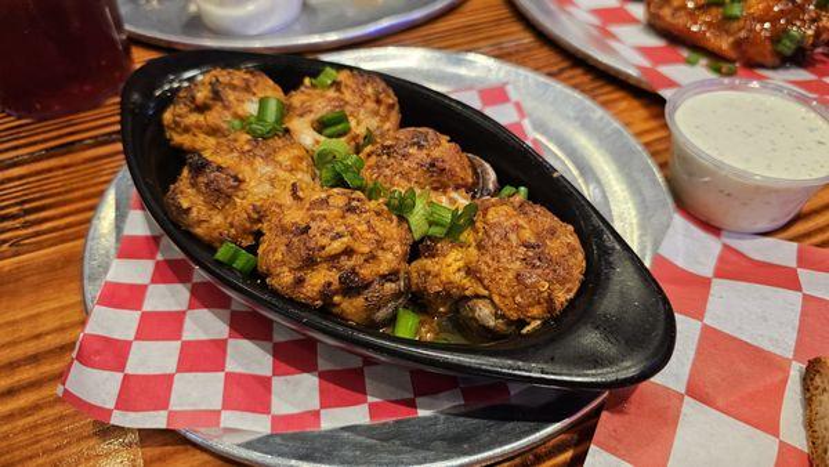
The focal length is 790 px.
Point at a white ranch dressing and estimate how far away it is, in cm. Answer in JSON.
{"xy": [757, 133], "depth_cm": 36.7}
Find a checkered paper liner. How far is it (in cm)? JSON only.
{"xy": [241, 350], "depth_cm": 29.3}
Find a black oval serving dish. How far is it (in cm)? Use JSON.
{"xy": [549, 354], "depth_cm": 24.6}
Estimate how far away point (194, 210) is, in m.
0.29
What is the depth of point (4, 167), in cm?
38.2
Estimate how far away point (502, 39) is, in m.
0.48
